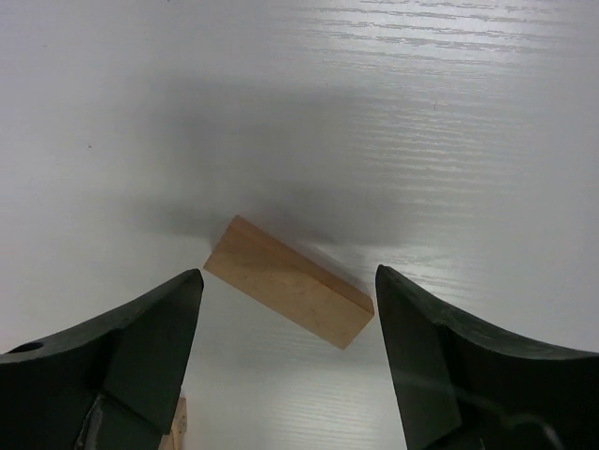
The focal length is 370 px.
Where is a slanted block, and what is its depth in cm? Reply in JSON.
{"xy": [288, 295], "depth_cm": 16.3}
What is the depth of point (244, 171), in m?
0.158
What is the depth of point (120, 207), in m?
0.168
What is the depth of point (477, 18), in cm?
13.1
